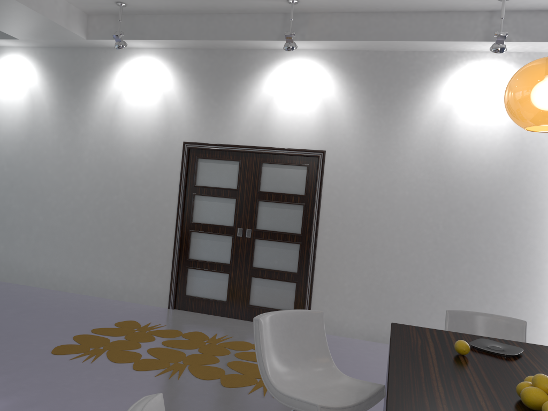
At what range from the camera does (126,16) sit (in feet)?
18.7

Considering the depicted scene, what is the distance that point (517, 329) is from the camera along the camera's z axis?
3.15 m

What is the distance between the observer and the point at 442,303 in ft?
16.5

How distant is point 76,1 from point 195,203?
2676 millimetres

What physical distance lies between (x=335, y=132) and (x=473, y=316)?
2704 millimetres

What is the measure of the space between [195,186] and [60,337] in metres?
2.27

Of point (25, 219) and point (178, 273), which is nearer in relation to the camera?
point (178, 273)

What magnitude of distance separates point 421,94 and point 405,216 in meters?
1.33

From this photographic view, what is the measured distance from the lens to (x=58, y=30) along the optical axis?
18.3 feet

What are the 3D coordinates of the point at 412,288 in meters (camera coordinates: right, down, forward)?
(1.50, 0.89, 5.11)

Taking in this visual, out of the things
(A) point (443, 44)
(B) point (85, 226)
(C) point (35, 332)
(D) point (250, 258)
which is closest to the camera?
(C) point (35, 332)

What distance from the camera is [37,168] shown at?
6.35 meters

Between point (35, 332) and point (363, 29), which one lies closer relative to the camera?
point (35, 332)

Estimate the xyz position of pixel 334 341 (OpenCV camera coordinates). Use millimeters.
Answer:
(644, 1457, 5076)

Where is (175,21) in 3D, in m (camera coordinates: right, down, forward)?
(-1.15, -2.15, 5.54)

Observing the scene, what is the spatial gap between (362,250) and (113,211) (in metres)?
3.16

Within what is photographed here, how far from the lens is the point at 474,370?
2.06 metres

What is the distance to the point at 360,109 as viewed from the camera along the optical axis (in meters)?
5.28

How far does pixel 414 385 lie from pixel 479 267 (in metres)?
3.53

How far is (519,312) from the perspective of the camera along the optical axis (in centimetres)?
485

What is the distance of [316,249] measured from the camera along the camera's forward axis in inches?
212

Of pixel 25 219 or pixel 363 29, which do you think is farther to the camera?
pixel 25 219

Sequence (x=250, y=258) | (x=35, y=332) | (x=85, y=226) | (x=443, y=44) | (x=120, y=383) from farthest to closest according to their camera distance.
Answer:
(x=85, y=226), (x=250, y=258), (x=443, y=44), (x=35, y=332), (x=120, y=383)
